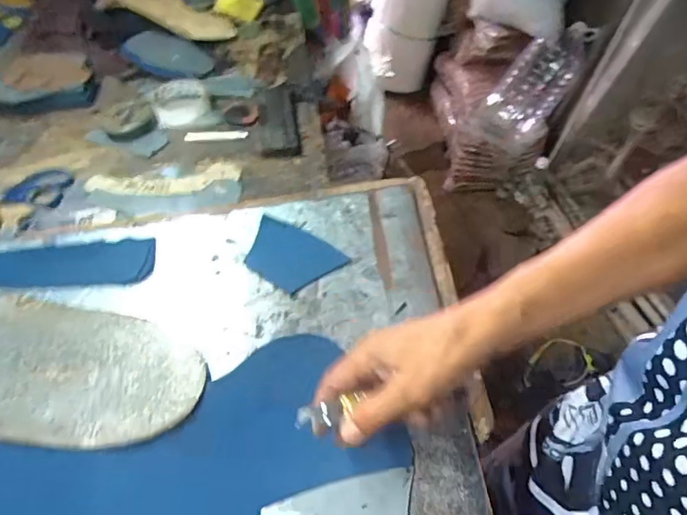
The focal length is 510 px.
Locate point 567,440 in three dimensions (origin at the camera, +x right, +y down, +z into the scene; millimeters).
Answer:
(210, 171, 481)

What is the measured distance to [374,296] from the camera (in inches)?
20.78

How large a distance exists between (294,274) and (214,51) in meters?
0.571

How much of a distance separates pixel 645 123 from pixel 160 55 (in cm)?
159.1

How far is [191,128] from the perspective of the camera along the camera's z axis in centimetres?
75.7

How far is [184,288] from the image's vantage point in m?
0.560

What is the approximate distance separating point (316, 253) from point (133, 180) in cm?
30.5

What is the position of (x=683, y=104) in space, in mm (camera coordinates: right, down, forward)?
(1101, -497, 1661)

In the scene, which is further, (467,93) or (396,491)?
(467,93)

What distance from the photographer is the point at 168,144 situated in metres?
0.749

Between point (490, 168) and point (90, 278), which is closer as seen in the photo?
point (90, 278)

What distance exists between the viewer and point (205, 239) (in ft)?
1.962

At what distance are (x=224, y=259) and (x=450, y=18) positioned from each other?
72.28 inches

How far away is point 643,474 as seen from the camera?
0.945ft

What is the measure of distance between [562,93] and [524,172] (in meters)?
0.279

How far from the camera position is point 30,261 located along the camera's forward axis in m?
0.590

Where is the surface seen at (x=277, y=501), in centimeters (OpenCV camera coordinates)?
(-5.3, 19.8, 41.7)

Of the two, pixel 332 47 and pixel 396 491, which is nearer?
pixel 396 491

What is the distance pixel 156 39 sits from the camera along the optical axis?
2.954 feet

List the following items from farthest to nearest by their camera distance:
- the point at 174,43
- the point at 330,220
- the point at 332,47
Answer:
1. the point at 332,47
2. the point at 174,43
3. the point at 330,220

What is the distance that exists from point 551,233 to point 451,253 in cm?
35.8

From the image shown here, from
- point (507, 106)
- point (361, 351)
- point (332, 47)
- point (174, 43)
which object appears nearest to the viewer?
point (361, 351)

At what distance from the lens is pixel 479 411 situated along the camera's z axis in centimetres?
45.9
